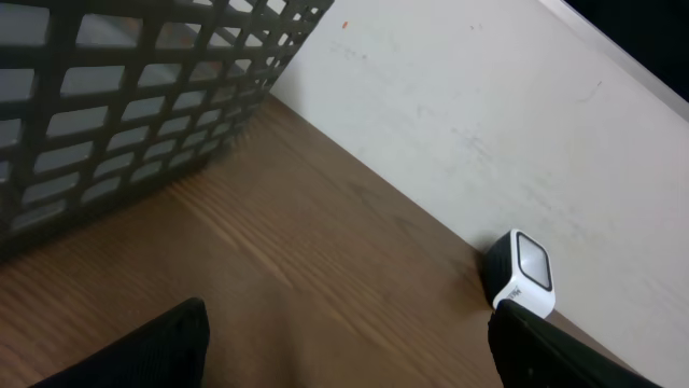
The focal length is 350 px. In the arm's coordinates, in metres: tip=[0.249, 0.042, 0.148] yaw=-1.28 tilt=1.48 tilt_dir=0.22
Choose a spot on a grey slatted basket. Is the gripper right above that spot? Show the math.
Grey slatted basket: at (137, 77)
Where the gripper would land: below the image
Offset right in the image: about -0.103 m
Offset up in the image: about 0.104 m
Image right, in the arm's axes = (cos(yaw), sin(yaw)) = (cos(-1.28), sin(-1.28)) = (0.287, -0.958)
Image up, in the arm's axes = (-sin(yaw), cos(yaw)) = (0.958, 0.287)
Move = offset right * image right + offset up * image up = -0.103 * (0.287, -0.958) + 0.104 * (0.958, 0.287) = (0.070, 0.129) m
New position = tip + move = (0.249, 0.042) + (0.070, 0.129) = (0.319, 0.171) m
Distance to move = sqrt(0.070^2 + 0.129^2) = 0.147 m
Lined up (within 0.02 m)? 0.147 >= 0.02, so no
